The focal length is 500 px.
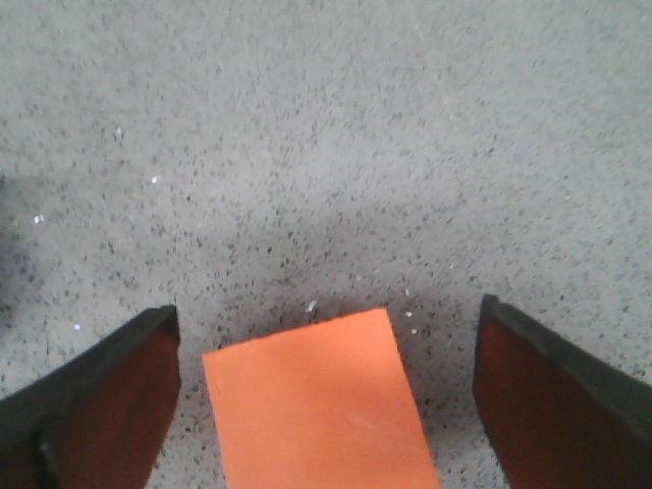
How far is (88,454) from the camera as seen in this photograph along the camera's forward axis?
0.076 meters

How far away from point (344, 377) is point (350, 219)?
10.0 cm

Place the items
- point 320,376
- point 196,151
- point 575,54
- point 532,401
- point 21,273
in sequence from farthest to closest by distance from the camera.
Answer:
point 575,54
point 196,151
point 21,273
point 320,376
point 532,401

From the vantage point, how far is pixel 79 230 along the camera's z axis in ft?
0.738

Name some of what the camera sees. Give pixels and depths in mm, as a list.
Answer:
- orange cube (316, 409): 148 mm

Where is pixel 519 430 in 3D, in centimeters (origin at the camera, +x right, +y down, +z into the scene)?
(3.6, 3.9, 9.4)

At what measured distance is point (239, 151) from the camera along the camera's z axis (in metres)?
0.249

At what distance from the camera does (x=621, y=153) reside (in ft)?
0.889

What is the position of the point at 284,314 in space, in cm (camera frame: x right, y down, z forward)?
(-1.8, 4.0, 21.9)

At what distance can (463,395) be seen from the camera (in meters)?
0.213

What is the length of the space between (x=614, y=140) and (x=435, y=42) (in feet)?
0.368

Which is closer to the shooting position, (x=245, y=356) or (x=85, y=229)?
(x=245, y=356)

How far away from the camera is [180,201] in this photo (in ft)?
0.771

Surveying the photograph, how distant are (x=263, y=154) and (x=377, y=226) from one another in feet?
0.221

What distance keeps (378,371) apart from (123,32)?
22.6cm

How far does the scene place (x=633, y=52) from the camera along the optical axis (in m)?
0.302

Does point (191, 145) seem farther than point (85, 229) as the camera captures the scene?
Yes

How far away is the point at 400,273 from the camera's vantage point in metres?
0.232
